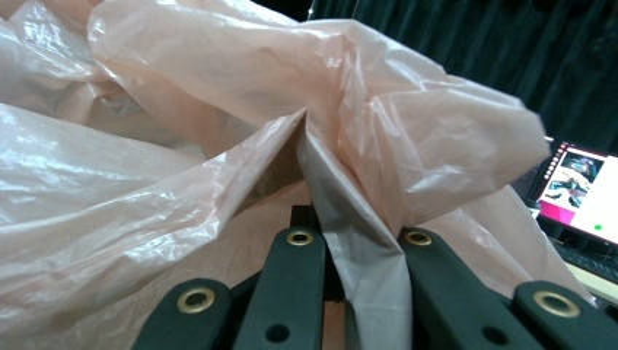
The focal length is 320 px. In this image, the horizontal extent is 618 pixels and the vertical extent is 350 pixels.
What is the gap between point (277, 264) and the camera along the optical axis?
6.7cm

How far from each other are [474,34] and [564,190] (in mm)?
996

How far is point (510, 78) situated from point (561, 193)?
2.322 feet

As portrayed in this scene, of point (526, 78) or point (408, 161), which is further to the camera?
point (526, 78)

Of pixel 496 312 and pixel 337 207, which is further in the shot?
pixel 337 207

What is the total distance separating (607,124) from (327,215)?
6.743 ft

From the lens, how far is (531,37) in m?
1.684

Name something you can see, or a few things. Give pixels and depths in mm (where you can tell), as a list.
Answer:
- film (343, 219)
- lit monitor (579, 190): 1358 mm

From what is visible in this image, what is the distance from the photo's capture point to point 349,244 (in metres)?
0.077

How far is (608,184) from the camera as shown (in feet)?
4.280

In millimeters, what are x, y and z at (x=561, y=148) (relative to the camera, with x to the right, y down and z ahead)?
(1129, -119, 1400)

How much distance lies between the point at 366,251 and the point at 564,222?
1.729 m

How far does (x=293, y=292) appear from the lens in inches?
2.34

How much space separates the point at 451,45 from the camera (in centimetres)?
188.1

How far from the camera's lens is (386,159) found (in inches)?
3.21

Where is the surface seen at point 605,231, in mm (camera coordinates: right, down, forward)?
(1230, 234, 1304)

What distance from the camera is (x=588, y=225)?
4.383ft

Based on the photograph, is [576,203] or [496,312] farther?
[576,203]
